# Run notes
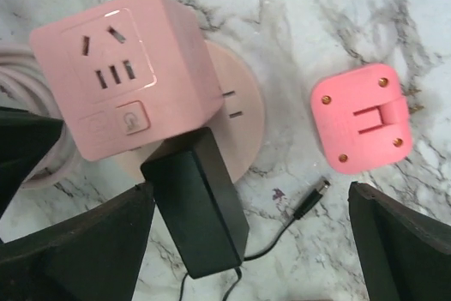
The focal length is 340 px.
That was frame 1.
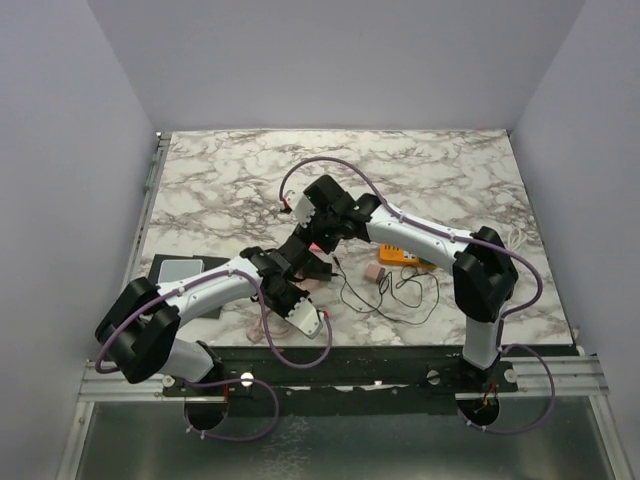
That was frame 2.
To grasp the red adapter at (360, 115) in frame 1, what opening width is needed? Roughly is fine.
6 cm

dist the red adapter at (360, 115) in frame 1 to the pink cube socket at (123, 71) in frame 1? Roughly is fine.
14 cm

